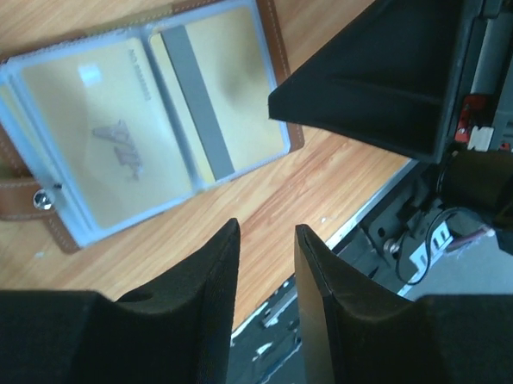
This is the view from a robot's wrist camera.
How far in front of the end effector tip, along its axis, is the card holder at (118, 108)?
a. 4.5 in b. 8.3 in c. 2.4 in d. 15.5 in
c.
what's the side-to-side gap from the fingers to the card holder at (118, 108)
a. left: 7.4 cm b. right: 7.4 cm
a.
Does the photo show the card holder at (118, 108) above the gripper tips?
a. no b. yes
b.
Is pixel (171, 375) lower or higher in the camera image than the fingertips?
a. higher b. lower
b.
